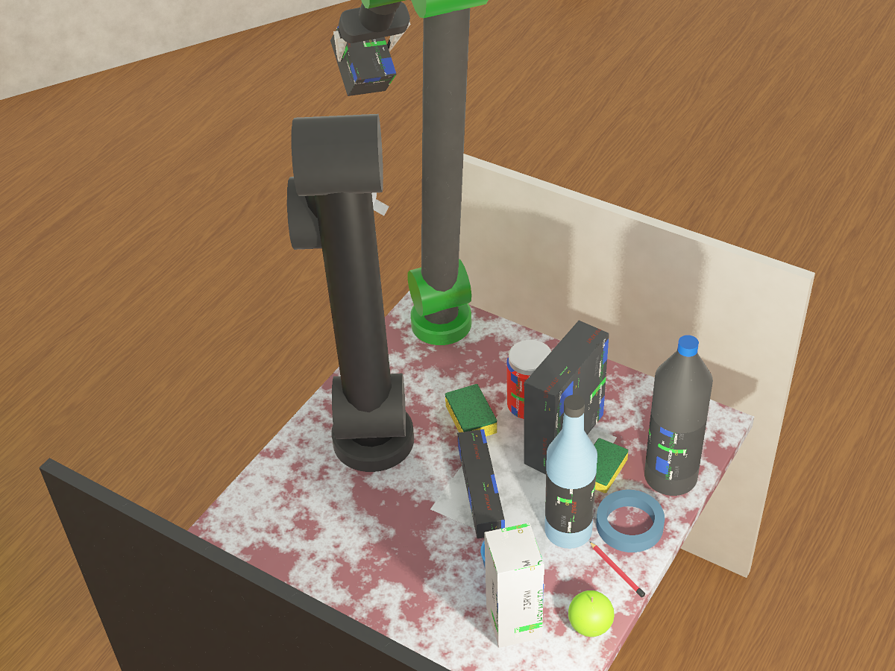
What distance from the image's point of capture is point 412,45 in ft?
14.271

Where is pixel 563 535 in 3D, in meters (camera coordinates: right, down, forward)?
(0.182, 0.314, 2.010)

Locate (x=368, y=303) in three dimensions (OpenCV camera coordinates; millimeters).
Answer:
(-119, -47, 1918)

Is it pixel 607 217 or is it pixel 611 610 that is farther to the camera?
pixel 607 217

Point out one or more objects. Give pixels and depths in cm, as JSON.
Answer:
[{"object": "sponge", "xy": [470, 410], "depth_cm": 220.4}, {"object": "bottle", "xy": [678, 420], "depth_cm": 197.1}]

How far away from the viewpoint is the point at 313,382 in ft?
10.625

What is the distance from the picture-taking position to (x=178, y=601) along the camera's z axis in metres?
1.753

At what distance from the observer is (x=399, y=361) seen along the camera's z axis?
2.343 meters

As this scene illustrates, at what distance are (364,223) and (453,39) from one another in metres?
0.293

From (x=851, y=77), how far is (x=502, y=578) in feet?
9.436

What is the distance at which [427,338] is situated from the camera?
2359 mm

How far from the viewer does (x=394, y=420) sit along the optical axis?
2095 mm

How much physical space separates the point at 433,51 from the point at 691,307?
2.547 ft

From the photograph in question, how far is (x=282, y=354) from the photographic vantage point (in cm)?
331.3

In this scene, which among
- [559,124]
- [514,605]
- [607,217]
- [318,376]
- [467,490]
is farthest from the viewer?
[559,124]

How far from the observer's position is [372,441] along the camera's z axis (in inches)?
84.39

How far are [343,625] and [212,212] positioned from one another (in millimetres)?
2392

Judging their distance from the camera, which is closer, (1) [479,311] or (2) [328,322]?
(1) [479,311]
